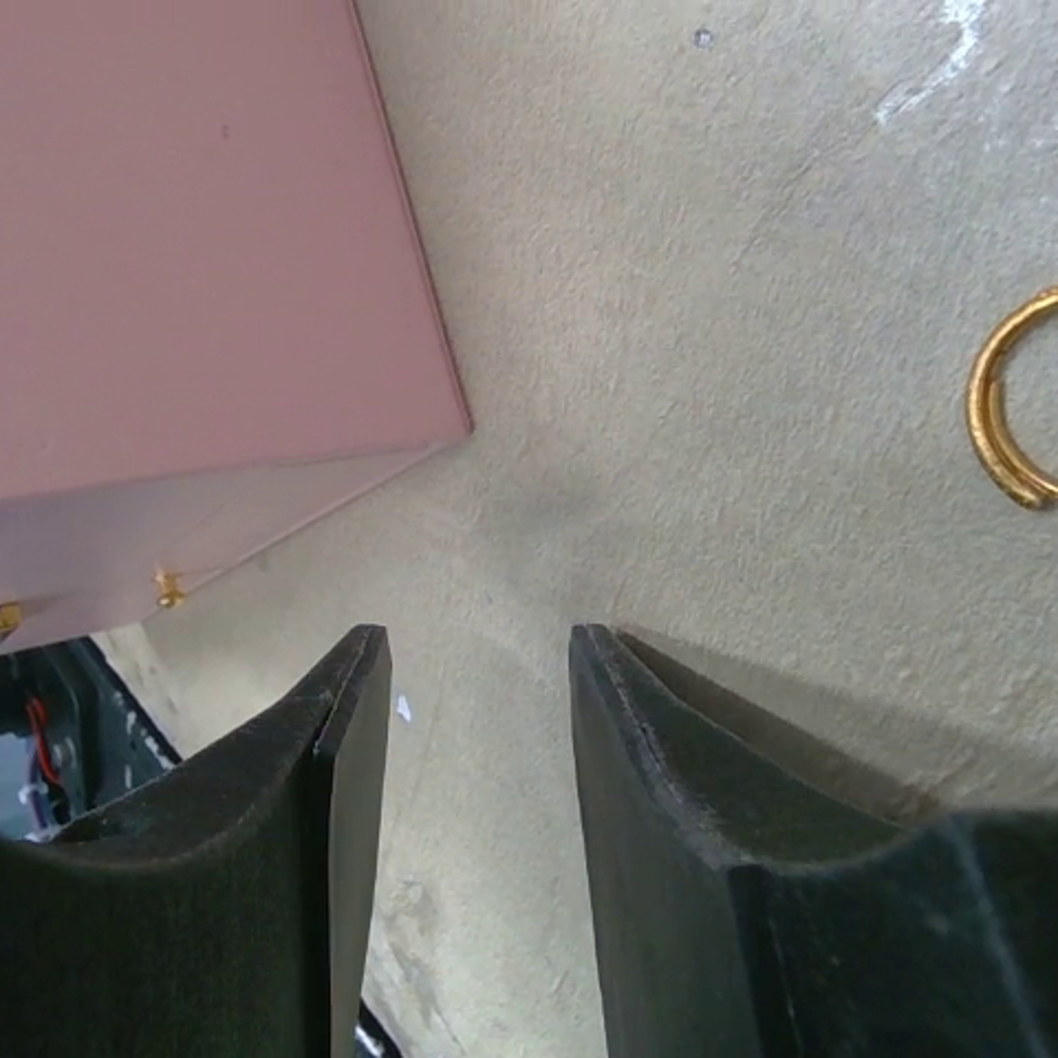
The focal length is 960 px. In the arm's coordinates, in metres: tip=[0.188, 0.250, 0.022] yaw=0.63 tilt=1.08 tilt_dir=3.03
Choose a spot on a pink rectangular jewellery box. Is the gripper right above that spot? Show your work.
Pink rectangular jewellery box: pixel (111, 307)
Where the gripper would land: (559, 621)
Offset right in the picture ≈ -0.029 m
Offset up in the picture ≈ 0.051 m
Picture right, in the arm's axes = (cos(yaw), sin(yaw)) = (cos(0.63), sin(0.63)) = (0.808, 0.589)
Picture up, in the arm's axes = (-sin(yaw), cos(yaw)) = (-0.589, 0.808)
Move = offset right · picture right + offset up · picture up = -0.029 · (0.808, 0.589) + 0.051 · (-0.589, 0.808) = (-0.053, 0.024) m
Goal = tip + move = (0.188, 0.250) + (-0.053, 0.024) = (0.135, 0.274) m
Length of the move = √((-0.053)² + 0.024²) = 0.058 m
Lined up (within 0.02 m)? 0.058 ≥ 0.02, so no
